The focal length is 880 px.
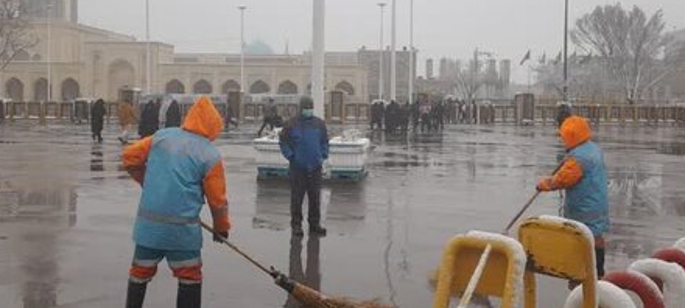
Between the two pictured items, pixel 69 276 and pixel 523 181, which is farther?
pixel 523 181

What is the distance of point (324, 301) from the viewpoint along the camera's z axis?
6316mm

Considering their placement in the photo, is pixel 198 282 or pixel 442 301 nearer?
pixel 442 301

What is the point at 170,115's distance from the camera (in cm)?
1546

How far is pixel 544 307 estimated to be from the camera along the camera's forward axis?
22.8ft

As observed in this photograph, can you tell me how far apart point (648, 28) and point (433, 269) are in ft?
197

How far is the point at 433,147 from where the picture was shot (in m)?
27.4

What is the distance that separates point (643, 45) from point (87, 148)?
49545 mm

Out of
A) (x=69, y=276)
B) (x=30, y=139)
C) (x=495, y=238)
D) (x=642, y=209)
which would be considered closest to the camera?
(x=495, y=238)

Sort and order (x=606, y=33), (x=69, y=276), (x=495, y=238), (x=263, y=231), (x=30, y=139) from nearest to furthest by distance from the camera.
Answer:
(x=495, y=238) → (x=69, y=276) → (x=263, y=231) → (x=30, y=139) → (x=606, y=33)

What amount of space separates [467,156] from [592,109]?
112 ft

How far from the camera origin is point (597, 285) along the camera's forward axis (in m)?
4.71

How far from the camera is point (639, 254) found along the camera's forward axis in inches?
366

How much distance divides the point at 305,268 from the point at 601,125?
45750 mm

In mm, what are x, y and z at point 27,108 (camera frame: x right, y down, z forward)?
(-17683, -2591, 50020)

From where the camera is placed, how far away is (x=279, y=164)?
15763 mm

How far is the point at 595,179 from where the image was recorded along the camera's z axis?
281 inches

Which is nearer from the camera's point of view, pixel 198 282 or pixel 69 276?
pixel 198 282

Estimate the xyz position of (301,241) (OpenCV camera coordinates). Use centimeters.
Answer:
(-45, 97, 973)

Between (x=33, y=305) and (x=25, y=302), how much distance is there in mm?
131

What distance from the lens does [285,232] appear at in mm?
10361

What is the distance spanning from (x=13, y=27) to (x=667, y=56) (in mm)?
49649

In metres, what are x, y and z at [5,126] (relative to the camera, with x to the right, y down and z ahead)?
(-15.76, -1.29, 41.75)
